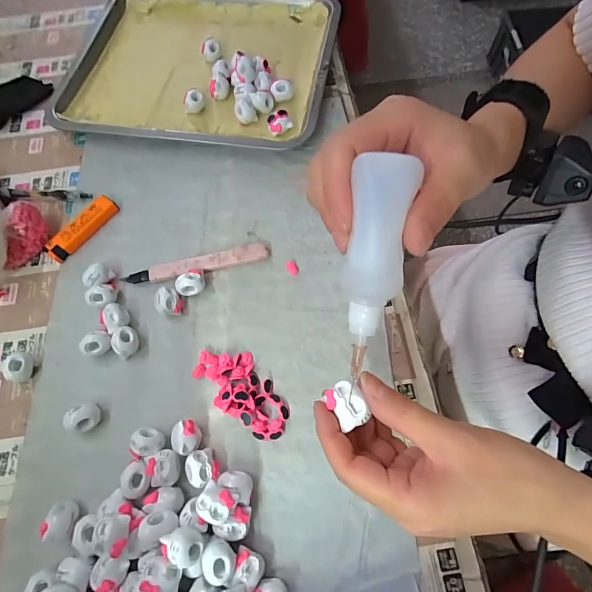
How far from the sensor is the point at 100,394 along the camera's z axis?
0.310m

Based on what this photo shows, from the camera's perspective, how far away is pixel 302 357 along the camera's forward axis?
311 mm

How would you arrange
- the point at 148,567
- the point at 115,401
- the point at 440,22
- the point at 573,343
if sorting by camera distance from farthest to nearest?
1. the point at 440,22
2. the point at 115,401
3. the point at 573,343
4. the point at 148,567

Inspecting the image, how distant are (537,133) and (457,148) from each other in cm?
12.2

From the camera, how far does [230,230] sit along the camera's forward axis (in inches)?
14.48

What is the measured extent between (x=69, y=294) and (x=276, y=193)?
225 mm

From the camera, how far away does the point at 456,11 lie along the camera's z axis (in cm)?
185.7

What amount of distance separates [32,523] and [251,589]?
0.574 feet

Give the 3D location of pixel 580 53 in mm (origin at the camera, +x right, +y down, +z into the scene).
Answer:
(210, -179, 274)

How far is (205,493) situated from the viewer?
0.802ft

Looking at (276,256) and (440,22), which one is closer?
(276,256)

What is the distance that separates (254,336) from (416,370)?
5.54 inches

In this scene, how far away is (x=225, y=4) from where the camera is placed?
0.514m

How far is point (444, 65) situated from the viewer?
5.421 ft

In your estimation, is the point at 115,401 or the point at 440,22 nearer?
the point at 115,401

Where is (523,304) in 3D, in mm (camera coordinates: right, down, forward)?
(200, 7, 322)

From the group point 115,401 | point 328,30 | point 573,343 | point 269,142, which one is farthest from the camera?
point 328,30

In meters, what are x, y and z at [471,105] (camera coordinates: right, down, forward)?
(0.124, -0.135, 0.262)

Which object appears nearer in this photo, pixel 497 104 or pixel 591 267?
pixel 497 104

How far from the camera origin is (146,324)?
0.335m

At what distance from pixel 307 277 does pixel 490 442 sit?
0.210 metres

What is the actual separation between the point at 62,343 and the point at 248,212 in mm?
212

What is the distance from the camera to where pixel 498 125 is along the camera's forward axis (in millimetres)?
242
